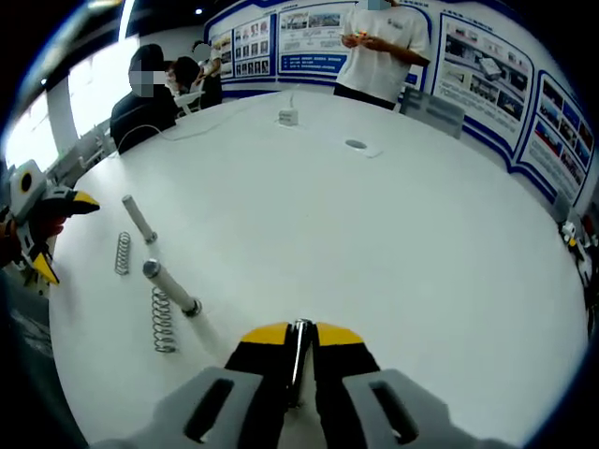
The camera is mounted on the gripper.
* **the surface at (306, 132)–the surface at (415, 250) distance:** 31.4 centimetres.
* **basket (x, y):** Not in this picture.
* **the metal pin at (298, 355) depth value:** 9.6 centimetres.
